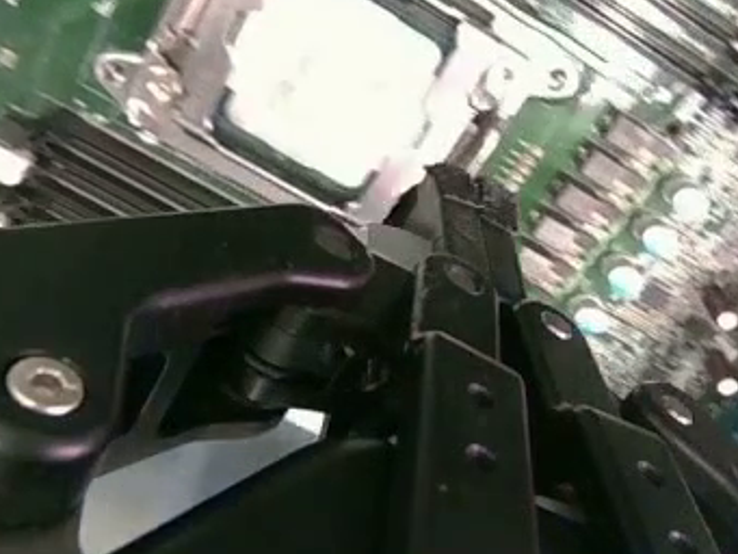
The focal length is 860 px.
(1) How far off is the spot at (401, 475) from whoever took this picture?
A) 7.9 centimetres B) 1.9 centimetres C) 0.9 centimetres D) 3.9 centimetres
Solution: A)
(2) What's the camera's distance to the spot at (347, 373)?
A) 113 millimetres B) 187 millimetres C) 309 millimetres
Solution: A)
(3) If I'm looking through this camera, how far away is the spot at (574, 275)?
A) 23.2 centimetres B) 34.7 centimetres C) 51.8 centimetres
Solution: A)
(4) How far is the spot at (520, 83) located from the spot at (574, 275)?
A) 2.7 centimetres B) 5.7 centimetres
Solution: B)
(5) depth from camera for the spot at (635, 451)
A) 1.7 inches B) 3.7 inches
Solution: B)
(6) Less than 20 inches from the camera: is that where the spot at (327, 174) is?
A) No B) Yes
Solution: B)
